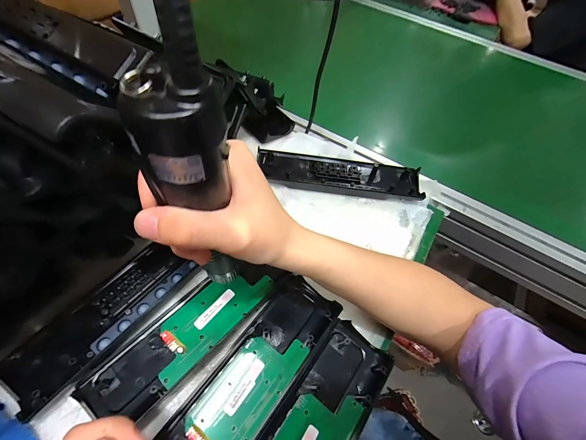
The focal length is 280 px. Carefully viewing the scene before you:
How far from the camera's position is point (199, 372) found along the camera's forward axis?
0.27m

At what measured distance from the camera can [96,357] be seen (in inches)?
10.32

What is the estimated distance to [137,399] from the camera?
0.25 metres

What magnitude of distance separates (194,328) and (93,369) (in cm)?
9.3

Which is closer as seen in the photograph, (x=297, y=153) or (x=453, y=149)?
(x=297, y=153)

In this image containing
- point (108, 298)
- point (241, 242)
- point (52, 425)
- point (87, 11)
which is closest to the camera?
point (241, 242)

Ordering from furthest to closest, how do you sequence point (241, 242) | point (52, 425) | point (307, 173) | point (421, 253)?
point (307, 173)
point (421, 253)
point (52, 425)
point (241, 242)

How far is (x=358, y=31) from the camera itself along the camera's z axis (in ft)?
3.74

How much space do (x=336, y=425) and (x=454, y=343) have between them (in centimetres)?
13.3

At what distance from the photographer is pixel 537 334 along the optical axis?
0.24m

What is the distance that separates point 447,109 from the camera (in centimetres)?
107.1

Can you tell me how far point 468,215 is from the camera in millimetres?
420

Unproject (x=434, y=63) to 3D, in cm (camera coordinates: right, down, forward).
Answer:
(49.3, -54.6, 98.0)

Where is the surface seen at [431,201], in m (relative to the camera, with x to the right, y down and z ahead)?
(0.214, -0.029, 0.432)

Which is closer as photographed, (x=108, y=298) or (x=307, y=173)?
(x=108, y=298)

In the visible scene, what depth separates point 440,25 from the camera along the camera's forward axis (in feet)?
2.78

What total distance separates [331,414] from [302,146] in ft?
1.18

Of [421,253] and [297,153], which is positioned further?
[297,153]

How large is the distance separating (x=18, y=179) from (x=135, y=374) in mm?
195

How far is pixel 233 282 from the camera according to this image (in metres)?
0.31

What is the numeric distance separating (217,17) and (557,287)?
1472 millimetres

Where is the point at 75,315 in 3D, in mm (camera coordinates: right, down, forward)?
(-221, 97, 284)

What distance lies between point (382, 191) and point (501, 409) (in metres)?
0.27
